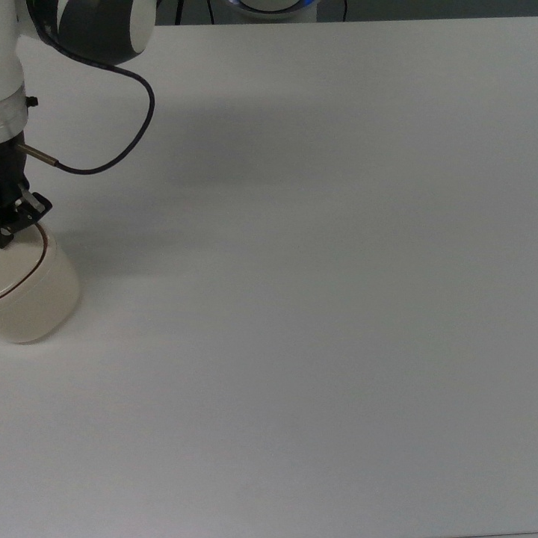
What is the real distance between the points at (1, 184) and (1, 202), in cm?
3.1
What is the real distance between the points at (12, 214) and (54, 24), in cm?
23.7
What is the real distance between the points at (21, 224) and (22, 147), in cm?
9.2
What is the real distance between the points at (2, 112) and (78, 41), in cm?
9.1
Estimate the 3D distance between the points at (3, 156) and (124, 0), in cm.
19.1
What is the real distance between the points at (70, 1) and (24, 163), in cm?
17.8
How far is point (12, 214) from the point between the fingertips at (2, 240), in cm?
5.6
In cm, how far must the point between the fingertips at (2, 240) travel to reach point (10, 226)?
6.3
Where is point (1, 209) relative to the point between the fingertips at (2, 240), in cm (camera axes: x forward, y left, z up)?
-5.8, -2.6, 3.0
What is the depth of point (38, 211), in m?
0.689
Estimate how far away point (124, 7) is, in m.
0.573
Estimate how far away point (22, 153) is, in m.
0.655
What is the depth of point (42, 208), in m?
0.693
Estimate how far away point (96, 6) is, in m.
0.563
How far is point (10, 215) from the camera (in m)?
0.724
